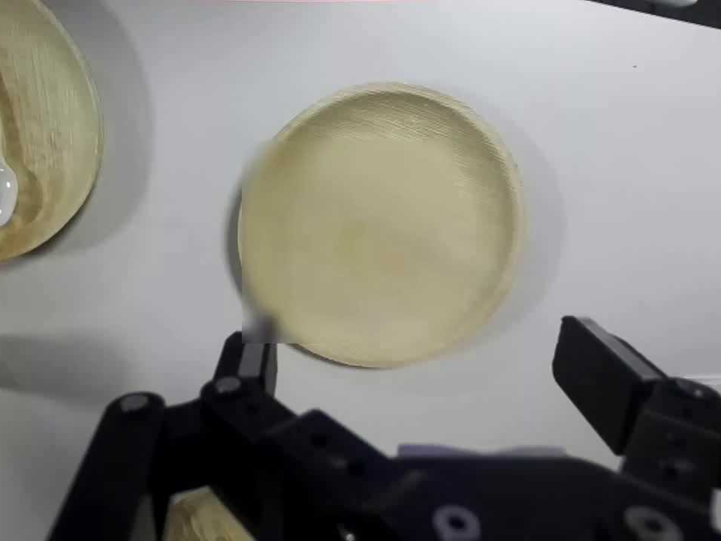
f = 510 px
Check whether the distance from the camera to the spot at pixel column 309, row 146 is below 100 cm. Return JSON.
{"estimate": true}
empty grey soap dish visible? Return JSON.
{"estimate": false}
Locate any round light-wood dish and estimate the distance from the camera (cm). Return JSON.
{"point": [61, 128], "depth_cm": 42.4}
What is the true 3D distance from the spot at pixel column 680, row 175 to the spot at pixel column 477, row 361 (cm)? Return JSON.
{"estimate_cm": 23.9}
